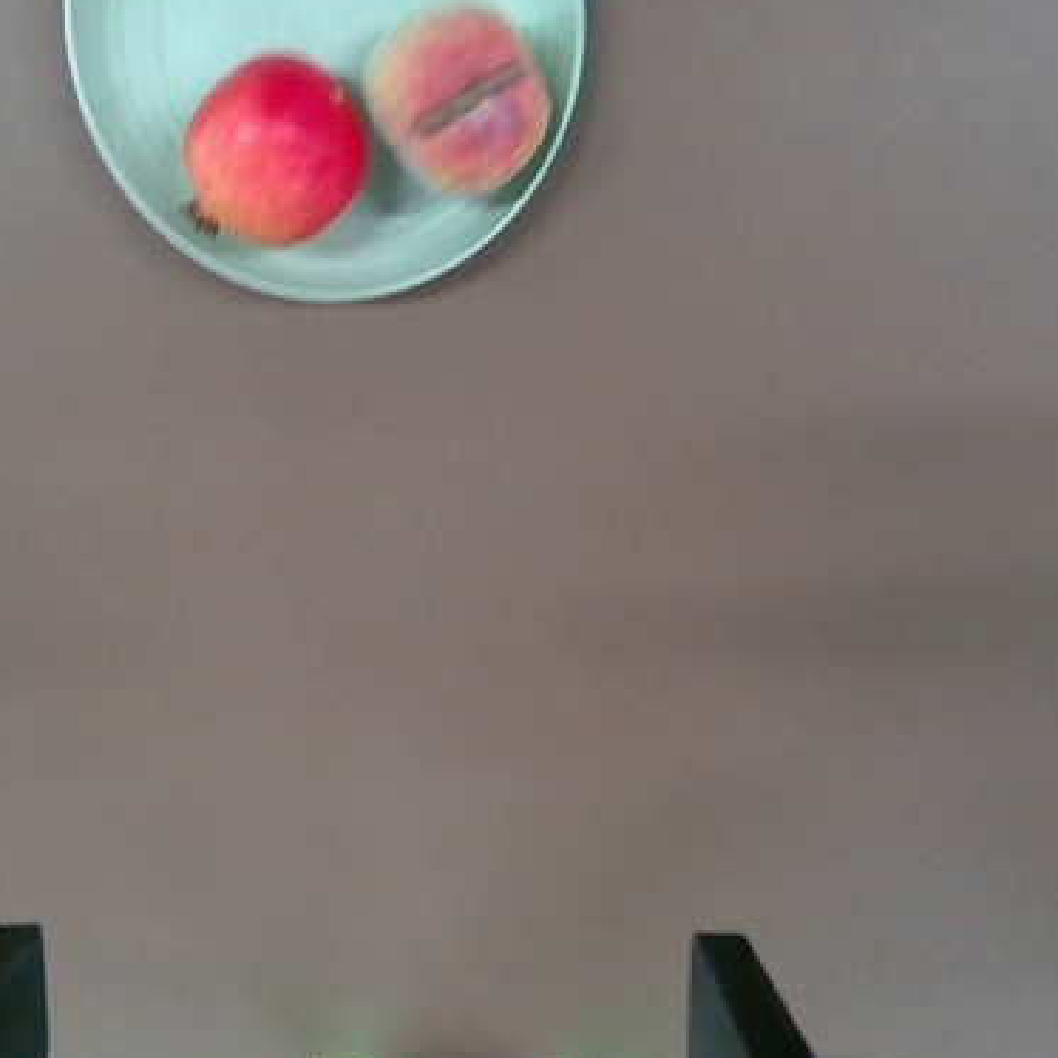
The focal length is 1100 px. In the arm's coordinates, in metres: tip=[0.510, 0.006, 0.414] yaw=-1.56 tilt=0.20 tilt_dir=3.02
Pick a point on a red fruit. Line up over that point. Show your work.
Red fruit: at (276, 140)
Spot straight below the gripper: (441, 421)
Gap right in the image: about -0.065 m
Gap up in the image: about 0.133 m
Image right, in the arm's axes = (cos(yaw), sin(yaw)) = (cos(-1.56), sin(-1.56)) = (0.011, -1.000)
Image up, in the arm's axes = (-sin(yaw), cos(yaw)) = (1.000, 0.011)
Move = gap right * image right + gap up * image up = -0.065 * (0.011, -1.000) + 0.133 * (1.000, 0.011) = (0.132, 0.066) m
New position = tip + move = (0.510, 0.006) + (0.132, 0.066) = (0.642, 0.072) m
Length of the move = sqrt(0.132^2 + 0.066^2) = 0.148 m
Already lined up (within 0.02 m)? 0.148 >= 0.02, so no
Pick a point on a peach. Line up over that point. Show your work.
Peach: at (458, 97)
Spot straight below the gripper: (441, 421)
Gap right in the image: about 0.010 m
Gap up in the image: about 0.148 m
Image right, in the arm's axes = (cos(yaw), sin(yaw)) = (cos(-1.56), sin(-1.56)) = (0.011, -1.000)
Image up, in the arm's axes = (-sin(yaw), cos(yaw)) = (1.000, 0.011)
Move = gap right * image right + gap up * image up = 0.010 * (0.011, -1.000) + 0.148 * (1.000, 0.011) = (0.148, -0.008) m
New position = tip + move = (0.510, 0.006) + (0.148, -0.008) = (0.658, -0.002) m
Length of the move = sqrt(0.148^2 + (-0.008)^2) = 0.148 m
Already lined up (within 0.02 m)? 0.148 >= 0.02, so no
